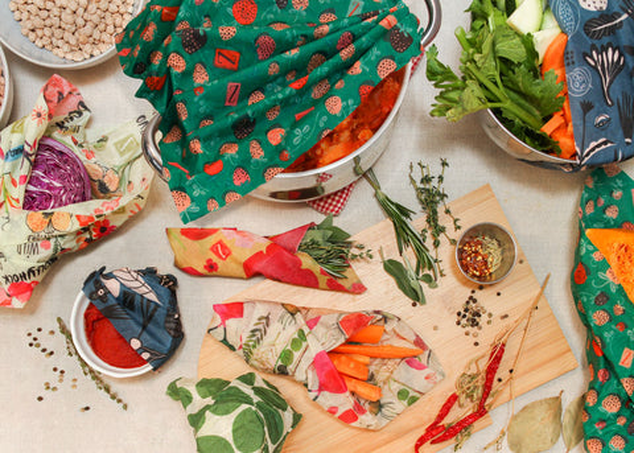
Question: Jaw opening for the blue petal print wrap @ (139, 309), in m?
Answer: About 0.087m.

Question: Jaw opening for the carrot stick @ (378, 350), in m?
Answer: About 0.013m.

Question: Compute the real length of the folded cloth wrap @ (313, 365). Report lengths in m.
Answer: About 0.253m.

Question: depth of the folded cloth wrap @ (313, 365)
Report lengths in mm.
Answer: About 974mm.

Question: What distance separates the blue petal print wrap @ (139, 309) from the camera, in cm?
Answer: About 99.6cm.

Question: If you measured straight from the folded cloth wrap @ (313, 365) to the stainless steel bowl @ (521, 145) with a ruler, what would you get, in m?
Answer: About 0.327m.

